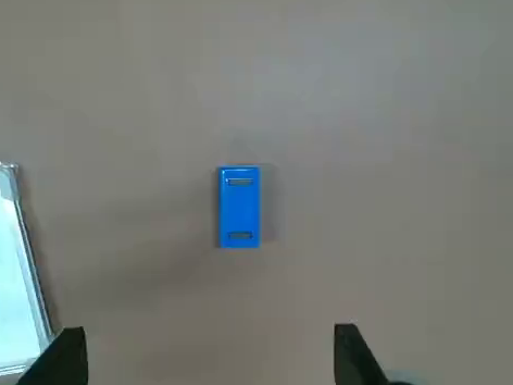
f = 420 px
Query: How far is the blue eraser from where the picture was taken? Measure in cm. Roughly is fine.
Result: 55 centimetres
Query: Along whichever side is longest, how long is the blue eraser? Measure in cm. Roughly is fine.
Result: 11 centimetres
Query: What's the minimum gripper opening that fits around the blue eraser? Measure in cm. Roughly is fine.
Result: 5 centimetres
